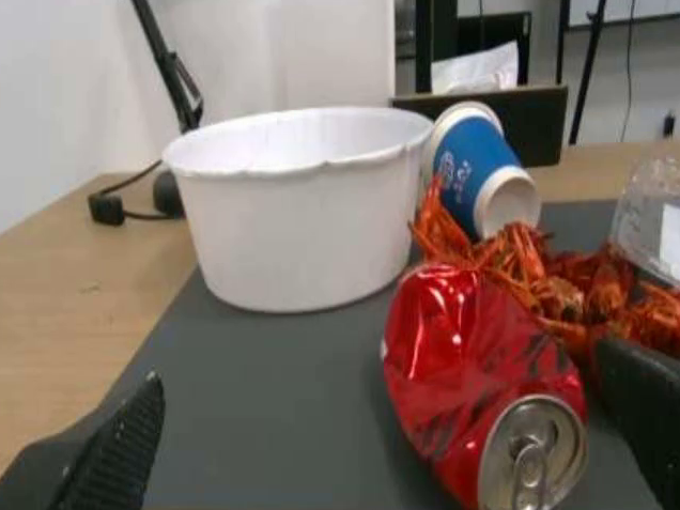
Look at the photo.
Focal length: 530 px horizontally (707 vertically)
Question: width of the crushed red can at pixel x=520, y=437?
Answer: 77 millimeters

